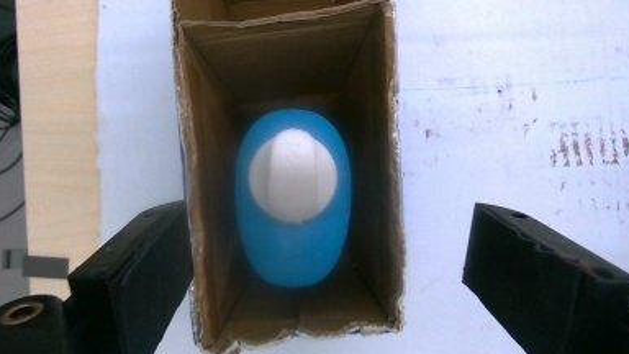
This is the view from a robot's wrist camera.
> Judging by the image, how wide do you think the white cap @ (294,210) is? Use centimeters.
3.3 centimeters or so.
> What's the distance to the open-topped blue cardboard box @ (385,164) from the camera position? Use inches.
6.7 inches.
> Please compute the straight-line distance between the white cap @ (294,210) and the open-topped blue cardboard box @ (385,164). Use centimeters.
Around 6.1 centimeters, point to point.
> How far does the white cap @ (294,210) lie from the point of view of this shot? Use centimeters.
13.2 centimeters.
